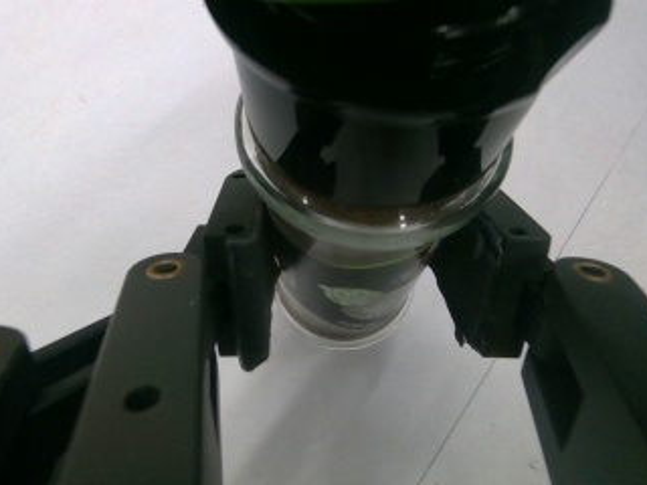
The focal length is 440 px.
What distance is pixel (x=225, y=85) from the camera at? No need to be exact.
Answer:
19 centimetres.
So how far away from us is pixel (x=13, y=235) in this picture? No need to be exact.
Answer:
16 centimetres.
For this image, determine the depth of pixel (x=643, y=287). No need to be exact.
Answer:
16 centimetres.
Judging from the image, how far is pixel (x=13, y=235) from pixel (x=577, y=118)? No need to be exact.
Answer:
24 centimetres.
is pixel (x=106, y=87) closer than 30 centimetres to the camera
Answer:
Yes.
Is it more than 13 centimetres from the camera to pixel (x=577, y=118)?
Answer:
Yes.
